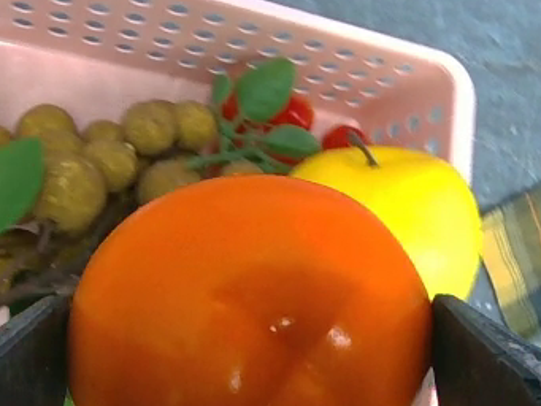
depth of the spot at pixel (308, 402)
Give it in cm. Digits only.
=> 11.7
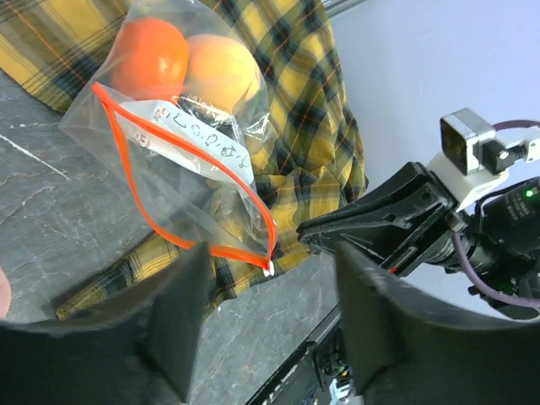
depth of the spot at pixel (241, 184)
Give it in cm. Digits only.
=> 26.4
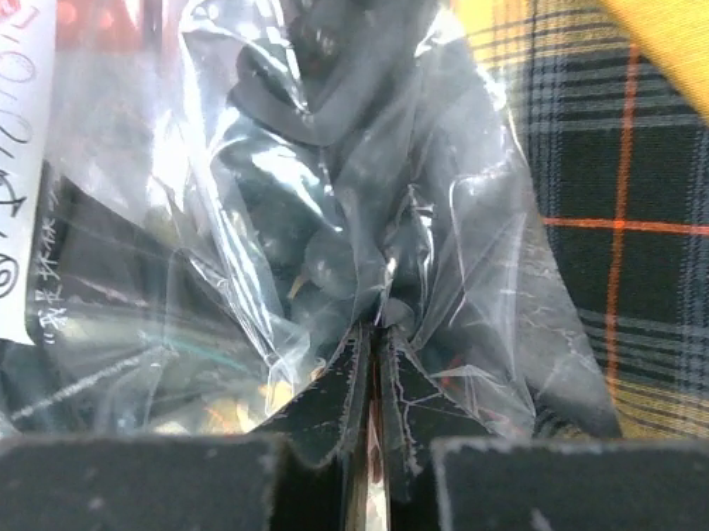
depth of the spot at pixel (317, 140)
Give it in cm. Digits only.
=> 15.1
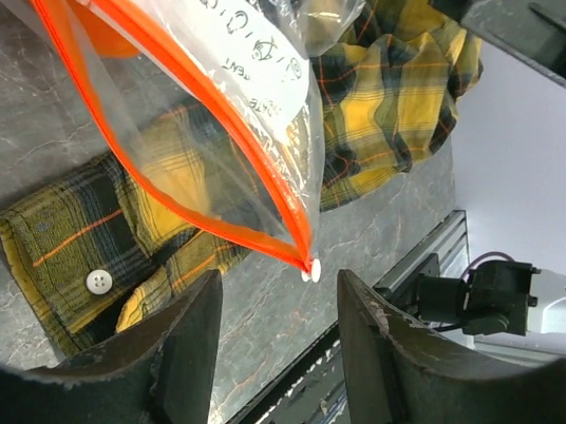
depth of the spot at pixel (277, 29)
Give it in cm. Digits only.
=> 18.5
